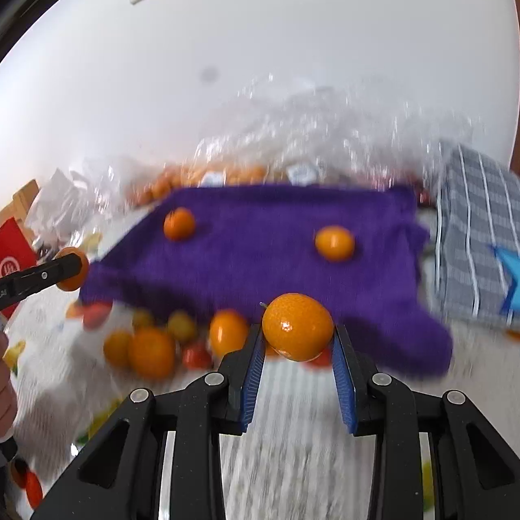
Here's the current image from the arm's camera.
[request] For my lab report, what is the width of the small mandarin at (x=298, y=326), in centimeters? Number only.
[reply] 3.2
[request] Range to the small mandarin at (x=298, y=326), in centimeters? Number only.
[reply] 10.5
